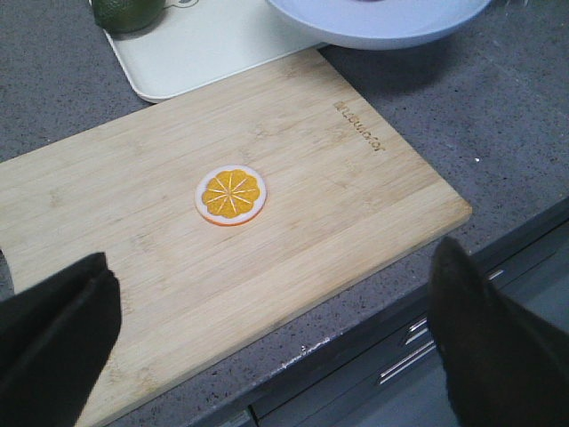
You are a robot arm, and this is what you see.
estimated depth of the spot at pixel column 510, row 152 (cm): 37.8
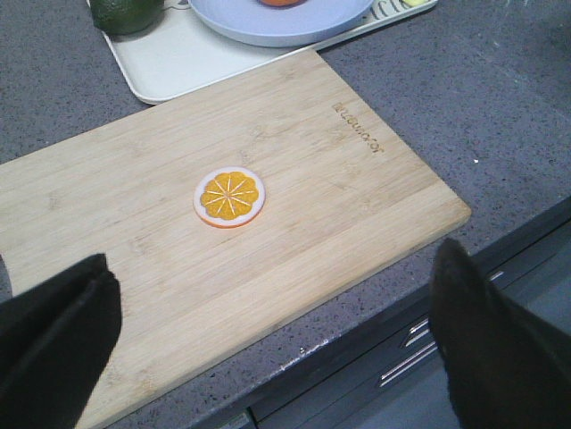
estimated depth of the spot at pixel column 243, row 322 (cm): 29.4
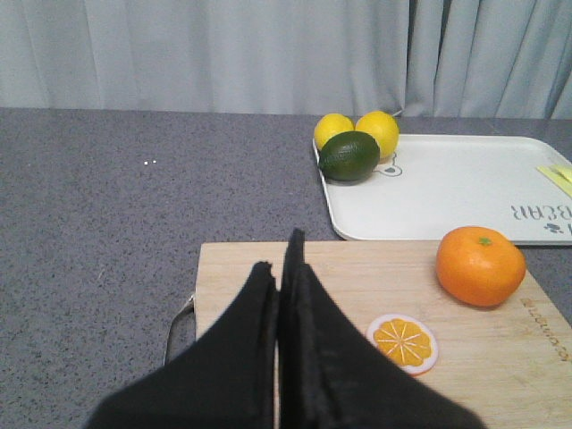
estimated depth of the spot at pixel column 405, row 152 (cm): 67.6
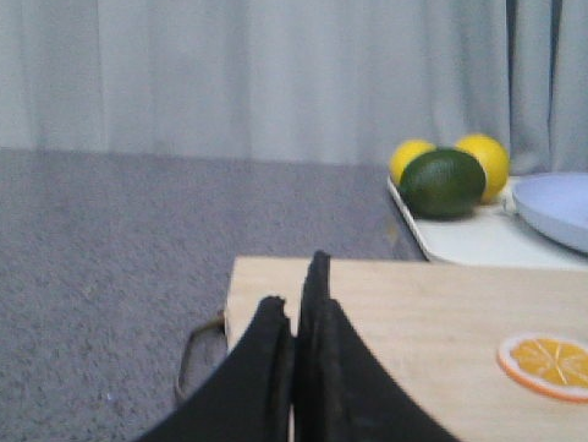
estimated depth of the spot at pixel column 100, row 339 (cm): 33.9
